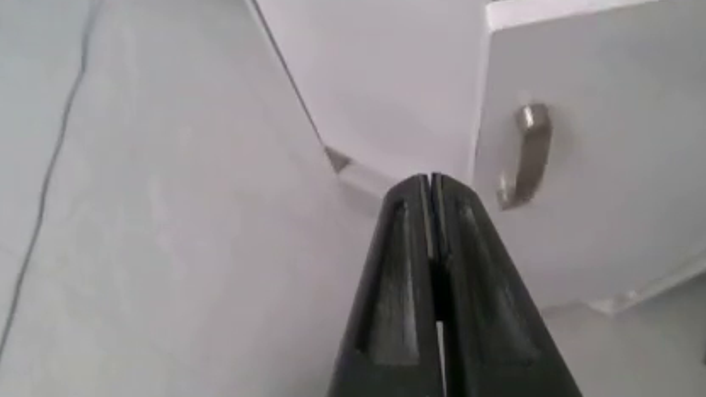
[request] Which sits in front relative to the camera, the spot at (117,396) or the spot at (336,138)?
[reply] The spot at (336,138).
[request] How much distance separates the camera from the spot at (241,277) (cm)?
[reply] 110.0 cm.
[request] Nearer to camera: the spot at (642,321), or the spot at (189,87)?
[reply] The spot at (642,321).
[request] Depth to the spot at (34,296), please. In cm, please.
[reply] 117.8 cm.
